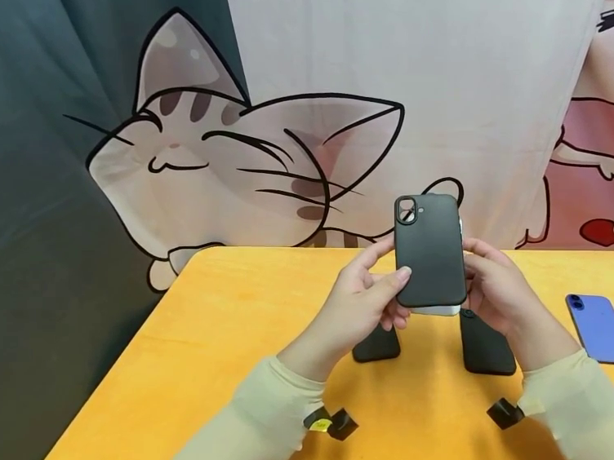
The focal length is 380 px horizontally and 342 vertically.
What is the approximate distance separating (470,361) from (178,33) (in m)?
0.698

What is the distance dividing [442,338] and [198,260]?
0.530m

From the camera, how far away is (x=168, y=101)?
68.8 cm

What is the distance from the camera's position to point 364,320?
369 mm

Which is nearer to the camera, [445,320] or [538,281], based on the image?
[445,320]

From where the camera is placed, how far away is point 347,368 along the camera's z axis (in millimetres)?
565

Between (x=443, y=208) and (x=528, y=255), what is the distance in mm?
430

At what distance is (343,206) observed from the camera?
29.70 inches

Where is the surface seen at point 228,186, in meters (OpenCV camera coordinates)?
(-0.149, -0.095, 0.781)

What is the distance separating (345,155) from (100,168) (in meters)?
0.386

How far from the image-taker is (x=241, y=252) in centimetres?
86.1

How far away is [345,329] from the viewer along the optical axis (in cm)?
36.8

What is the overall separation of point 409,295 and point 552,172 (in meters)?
0.442

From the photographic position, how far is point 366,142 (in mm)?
651

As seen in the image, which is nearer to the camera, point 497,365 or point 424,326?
point 497,365

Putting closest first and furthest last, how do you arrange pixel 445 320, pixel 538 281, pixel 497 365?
1. pixel 497 365
2. pixel 445 320
3. pixel 538 281

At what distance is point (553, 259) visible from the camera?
0.693m

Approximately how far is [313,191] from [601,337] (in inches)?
22.09

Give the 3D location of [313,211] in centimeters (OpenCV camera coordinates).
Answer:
(1.5, -4.0, 77.3)

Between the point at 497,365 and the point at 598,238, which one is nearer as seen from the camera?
the point at 497,365

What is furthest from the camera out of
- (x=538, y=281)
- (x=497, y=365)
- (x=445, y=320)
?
(x=538, y=281)

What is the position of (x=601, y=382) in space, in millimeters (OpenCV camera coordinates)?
(284, 165, 325)

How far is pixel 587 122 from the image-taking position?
1.815 feet
